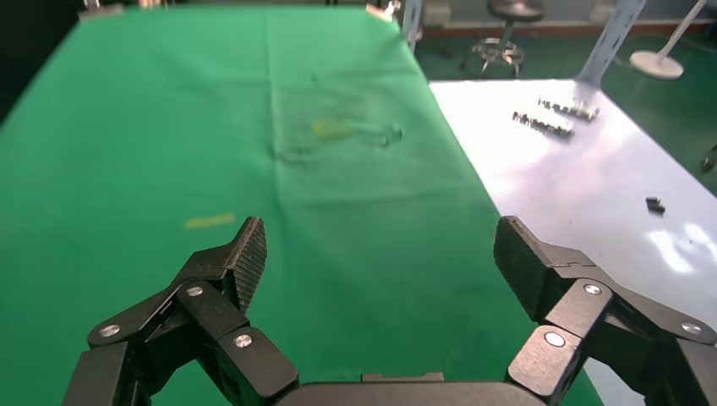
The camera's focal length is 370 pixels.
Please report the distance between the lens and the point at (109, 27). (in millimeters) A rough figure will do. 666 mm
From the camera, how far is the point at (307, 353) (millimeters)? A rough figure will do. 315 mm
Need depth of the point at (438, 135) from the camera. (in millimeters) A rough figure will do. 529 mm
Depth reading at the point at (637, 93) (millimeters)? A rough figure will do. 2244 mm
Along the viewing direction, how far away is the point at (385, 245) (millimeters)? A rough figure will do. 397 mm
Can you tell how far the point at (227, 192) is from the camera (millimeters)? A rough figure will do. 430 mm
Can you estimate how far the point at (385, 245) is from the point at (307, 353) (millimeters)? A rough figure will do. 138 mm
Estimate the distance from the camera to the point at (487, 339). (in millimeters) A rough figure will do. 333 mm
